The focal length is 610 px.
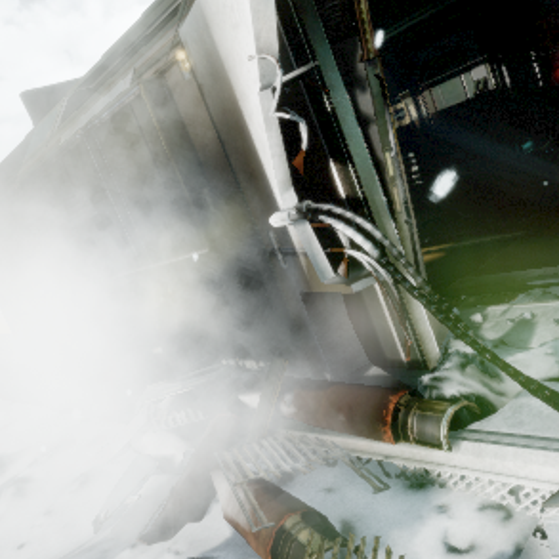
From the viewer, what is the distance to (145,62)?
5.70 metres

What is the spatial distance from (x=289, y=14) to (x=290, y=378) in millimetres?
2443

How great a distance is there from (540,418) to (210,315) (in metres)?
3.26

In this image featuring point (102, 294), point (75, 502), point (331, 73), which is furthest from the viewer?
point (102, 294)

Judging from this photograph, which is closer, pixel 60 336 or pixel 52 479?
pixel 52 479

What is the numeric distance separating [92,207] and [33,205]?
5.38 ft

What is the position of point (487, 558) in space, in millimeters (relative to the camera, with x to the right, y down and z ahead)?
(908, 1230, 2681)

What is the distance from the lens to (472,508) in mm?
2936

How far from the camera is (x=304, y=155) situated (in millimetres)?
3552

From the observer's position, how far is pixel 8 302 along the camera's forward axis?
10297mm

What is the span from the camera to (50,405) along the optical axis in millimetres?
8197

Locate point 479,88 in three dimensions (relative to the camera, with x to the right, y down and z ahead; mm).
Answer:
(3681, -3516, 11725)

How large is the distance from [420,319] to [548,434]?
133 centimetres

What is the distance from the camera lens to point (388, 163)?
402 centimetres

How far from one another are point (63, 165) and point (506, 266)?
204 inches

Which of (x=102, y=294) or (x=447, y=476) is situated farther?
(x=102, y=294)

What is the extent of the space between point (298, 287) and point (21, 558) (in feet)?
9.73

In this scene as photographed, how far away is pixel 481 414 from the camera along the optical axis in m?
3.29

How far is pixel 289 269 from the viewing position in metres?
4.18

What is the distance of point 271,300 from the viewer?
5.30m

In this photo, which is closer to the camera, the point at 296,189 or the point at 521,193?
the point at 296,189

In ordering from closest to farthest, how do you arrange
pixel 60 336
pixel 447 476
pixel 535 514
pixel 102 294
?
pixel 535 514 < pixel 447 476 < pixel 102 294 < pixel 60 336

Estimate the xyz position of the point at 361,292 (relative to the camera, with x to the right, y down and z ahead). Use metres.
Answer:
(0.57, 0.10, 4.35)
